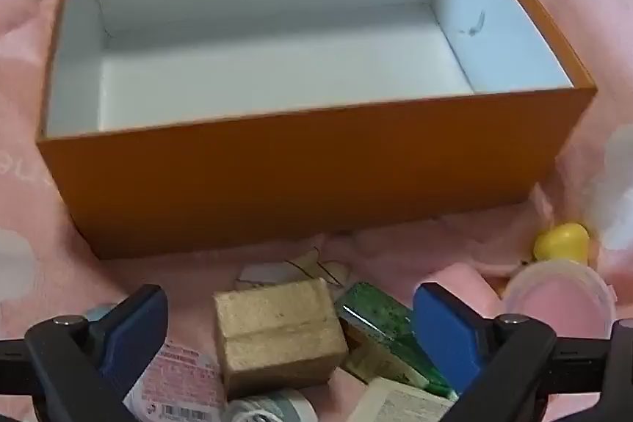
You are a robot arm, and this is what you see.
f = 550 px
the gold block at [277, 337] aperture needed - 6.2 centimeters
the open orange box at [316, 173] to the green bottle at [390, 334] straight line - 9.5 centimeters
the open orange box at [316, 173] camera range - 28.3 centimeters
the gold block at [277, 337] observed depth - 25.6 centimeters
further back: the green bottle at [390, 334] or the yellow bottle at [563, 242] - The yellow bottle
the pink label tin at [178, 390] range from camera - 25.9 centimeters
